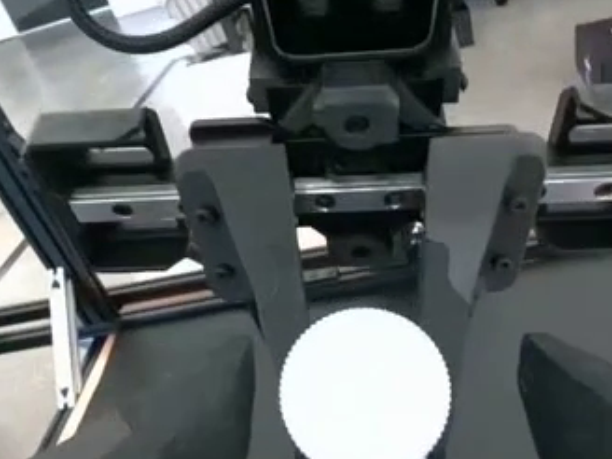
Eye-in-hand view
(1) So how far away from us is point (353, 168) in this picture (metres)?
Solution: 0.178m
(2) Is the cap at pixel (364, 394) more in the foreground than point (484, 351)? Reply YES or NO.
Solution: YES
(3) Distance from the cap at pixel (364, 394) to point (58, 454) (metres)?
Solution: 0.049m
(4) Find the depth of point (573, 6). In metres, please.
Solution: 3.634m
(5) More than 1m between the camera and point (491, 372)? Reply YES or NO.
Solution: NO
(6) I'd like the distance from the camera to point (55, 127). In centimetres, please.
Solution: 16.8cm
